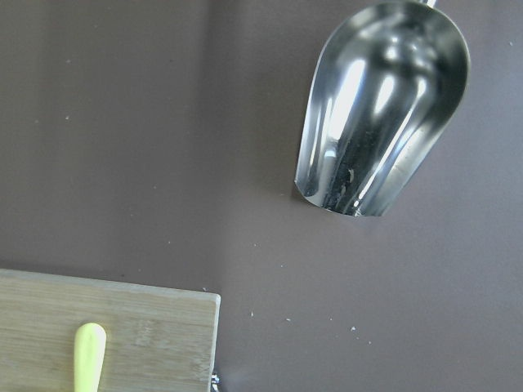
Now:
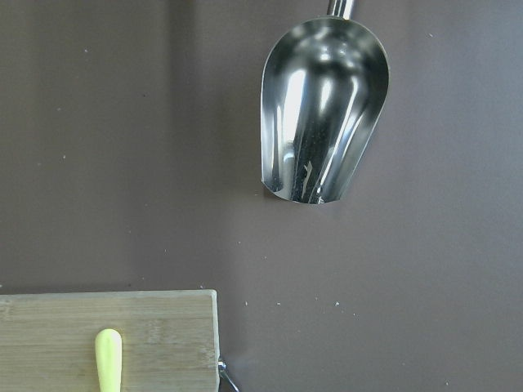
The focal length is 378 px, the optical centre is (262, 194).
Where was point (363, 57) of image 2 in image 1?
[437, 56]
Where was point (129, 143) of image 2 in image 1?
[145, 113]
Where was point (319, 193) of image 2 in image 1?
[357, 205]
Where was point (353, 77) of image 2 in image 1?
[420, 79]
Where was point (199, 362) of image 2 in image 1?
[191, 373]
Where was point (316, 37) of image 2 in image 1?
[387, 25]
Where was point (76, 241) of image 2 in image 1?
[68, 216]
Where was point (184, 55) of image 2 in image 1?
[224, 21]
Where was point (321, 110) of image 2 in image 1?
[376, 111]
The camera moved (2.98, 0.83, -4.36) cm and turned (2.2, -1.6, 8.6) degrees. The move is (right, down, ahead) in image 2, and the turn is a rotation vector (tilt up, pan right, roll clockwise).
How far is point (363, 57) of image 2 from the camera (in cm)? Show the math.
Same point in image 1: (437, 56)
Lens distortion: small
Corrected for the turn = (437, 56) rotated by (-2.2, 1.6, -8.6) degrees = (426, 45)
Shift in x = 426 − 363 = 63 px
Pixels from centre = 426 − 262 = 164 px
Depth = (focal length × move right − pixels from centre × move ahead) ÷ shift = (378 × 2.98 − 164 × (-4.36)) ÷ 63 = (1126.44 − (-715.04)) ÷ 63 = 1841.48 ÷ 63 = 29.2 cm
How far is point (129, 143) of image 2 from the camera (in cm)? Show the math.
Same point in image 1: (145, 113)
Lens distortion: small
Corrected for the turn = (145, 113) rotated by (-2.2, 1.6, -8.6) degrees = (148, 146)
Shift in x = 148 − 129 = 19 px
Pixels from centre = 148 − 262 = -114 px
Depth = (focal length × move right − pixels from centre × move ahead) ÷ shift = (378 × 2.98 − (-114) × (-4.36)) ÷ 19 = (1126.44 − 497.04) ÷ 19 = 629.4 ÷ 19 = 33.1 cm
